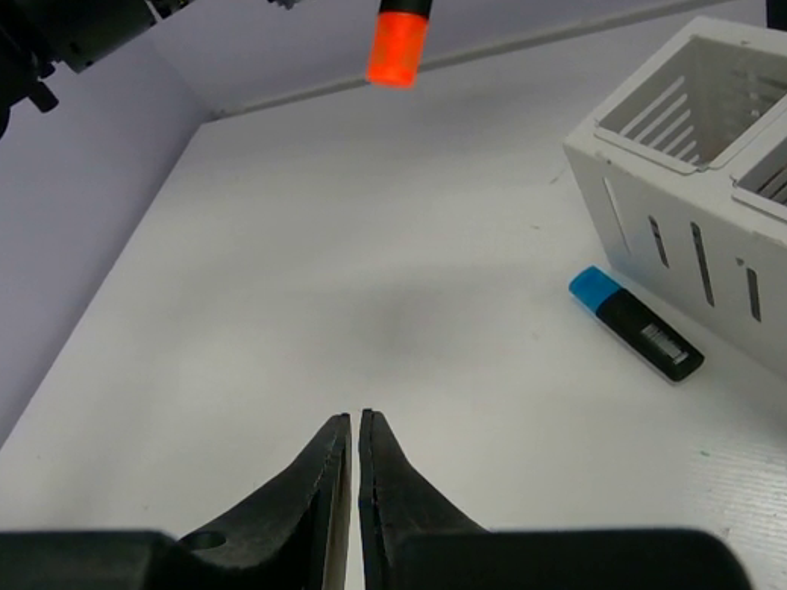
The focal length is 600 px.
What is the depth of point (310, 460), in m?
0.11
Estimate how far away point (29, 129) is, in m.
0.78
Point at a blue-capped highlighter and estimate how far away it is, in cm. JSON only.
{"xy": [633, 323], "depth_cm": 38.6}
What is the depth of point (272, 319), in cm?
60.8
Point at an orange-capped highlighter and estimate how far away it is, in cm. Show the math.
Position in the image: (401, 37)
Opposite edges: (376, 26), (425, 36)
Span in pixels = √((425 - 376)² + (36 - 26)²) = 50 px
Actual span ≈ 2.5 cm
Distance from the camera = focal length × actual span / span in pixels = 600 × 2.5 / 50 = 30.0 cm
